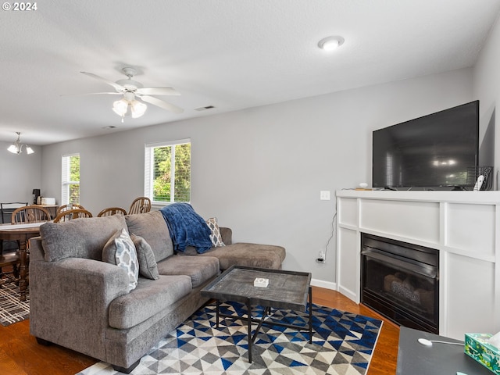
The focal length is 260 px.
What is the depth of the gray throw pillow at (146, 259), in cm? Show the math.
Endpoints: (140, 236), (151, 279)
Real span ≈ 37.7 cm
Span in the image = sqrt((151 - 140)^2 + (279 - 236)^2) = 44 px
Depth = focal length * real span / span in the image = 260 * 37.7 / 44 = 222.8 cm
